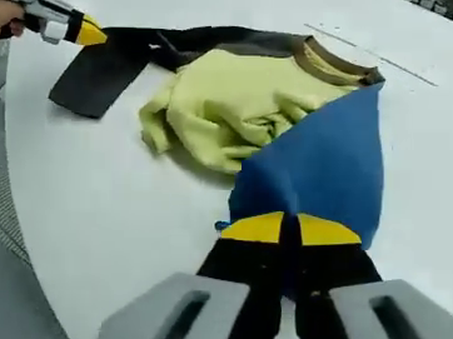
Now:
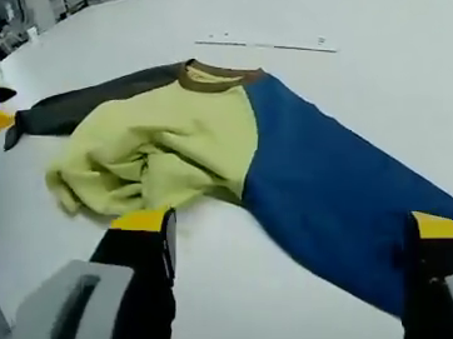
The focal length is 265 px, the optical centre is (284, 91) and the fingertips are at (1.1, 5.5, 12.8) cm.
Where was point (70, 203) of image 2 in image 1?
[163, 142]
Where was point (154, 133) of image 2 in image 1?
[289, 103]
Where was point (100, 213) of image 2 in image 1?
[205, 165]
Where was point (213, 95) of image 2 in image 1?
[329, 85]
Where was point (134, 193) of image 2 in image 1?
[247, 155]
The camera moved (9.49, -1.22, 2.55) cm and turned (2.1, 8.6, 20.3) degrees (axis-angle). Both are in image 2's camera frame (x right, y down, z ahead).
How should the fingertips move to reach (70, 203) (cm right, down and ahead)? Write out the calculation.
Same point in image 1: (163, 142)
Lens distortion: too large to triangulate
Depth by eye: about 18.5 cm
Right of the camera: about -21.7 cm
Down from the camera: about 11.3 cm
From the fingertips = (right, down, depth) - fingertips = (-21.7, 11.3, 18.5) - (1.1, 5.5, 12.8) = (-22.8, 5.8, 5.7) cm
Is that point where the fingertips would close? no
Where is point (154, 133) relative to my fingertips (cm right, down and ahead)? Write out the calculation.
Same point in image 1: (289, 103)
Lens distortion: too large to triangulate
Depth by eye: about 22.4 cm
Right of the camera: about -12.1 cm
Down from the camera: about 3.9 cm
From the fingertips = (right, down, depth) - fingertips = (-12.1, 3.9, 22.4) - (1.1, 5.5, 12.8) = (-13.2, -1.6, 9.6) cm
Is that point where the fingertips would close? no
